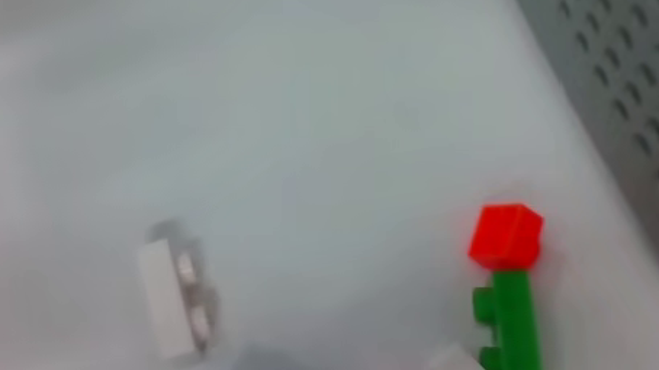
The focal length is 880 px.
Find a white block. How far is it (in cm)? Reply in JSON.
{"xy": [167, 303], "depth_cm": 23.9}
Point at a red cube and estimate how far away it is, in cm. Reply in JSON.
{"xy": [505, 241], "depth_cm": 23.7}
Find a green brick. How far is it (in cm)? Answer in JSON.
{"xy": [502, 303], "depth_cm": 23.2}
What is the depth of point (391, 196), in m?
0.257
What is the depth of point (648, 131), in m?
0.212
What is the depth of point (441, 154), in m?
0.262
